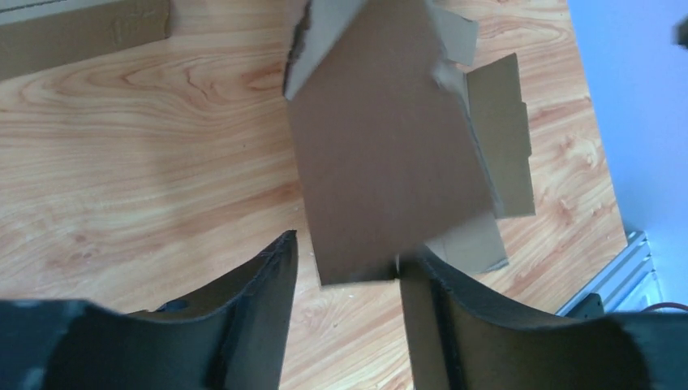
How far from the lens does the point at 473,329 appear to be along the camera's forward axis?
0.203 ft

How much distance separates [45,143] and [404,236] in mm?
227

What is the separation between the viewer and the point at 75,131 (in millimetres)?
221

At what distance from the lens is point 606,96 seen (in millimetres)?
603

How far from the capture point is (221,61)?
271mm

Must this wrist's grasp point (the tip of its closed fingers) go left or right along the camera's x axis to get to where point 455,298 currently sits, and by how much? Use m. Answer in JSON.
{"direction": "right", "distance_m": 0.026}

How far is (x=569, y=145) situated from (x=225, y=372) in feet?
1.923

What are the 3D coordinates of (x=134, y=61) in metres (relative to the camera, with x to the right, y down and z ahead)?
(-0.150, -0.095, 0.241)

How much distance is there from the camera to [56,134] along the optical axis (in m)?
0.216

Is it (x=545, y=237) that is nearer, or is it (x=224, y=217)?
(x=224, y=217)

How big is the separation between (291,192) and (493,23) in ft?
1.182

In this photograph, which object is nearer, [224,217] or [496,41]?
[224,217]

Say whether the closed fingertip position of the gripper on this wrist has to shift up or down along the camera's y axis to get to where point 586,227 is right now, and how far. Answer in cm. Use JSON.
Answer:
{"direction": "down", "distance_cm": 2.7}

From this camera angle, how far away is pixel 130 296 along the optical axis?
9.01 inches

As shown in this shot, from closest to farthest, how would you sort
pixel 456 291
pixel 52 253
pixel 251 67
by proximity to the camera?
pixel 456 291, pixel 52 253, pixel 251 67

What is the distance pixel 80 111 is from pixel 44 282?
108 millimetres

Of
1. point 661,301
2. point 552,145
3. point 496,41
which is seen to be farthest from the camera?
point 661,301

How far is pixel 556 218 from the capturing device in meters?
0.488

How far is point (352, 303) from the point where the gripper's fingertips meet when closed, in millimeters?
180

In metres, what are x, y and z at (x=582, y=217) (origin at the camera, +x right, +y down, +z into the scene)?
(0.348, 0.028, 0.521)

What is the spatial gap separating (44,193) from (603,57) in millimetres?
760

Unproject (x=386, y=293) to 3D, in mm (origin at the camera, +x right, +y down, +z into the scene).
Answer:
(34, 90, 332)

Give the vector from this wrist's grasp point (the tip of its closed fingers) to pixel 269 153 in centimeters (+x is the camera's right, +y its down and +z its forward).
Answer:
(-6.4, -5.4, 13.6)

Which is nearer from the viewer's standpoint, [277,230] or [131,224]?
[131,224]

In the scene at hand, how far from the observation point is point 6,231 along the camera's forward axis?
201 mm

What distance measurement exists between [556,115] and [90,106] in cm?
55.3

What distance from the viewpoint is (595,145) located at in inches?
22.20
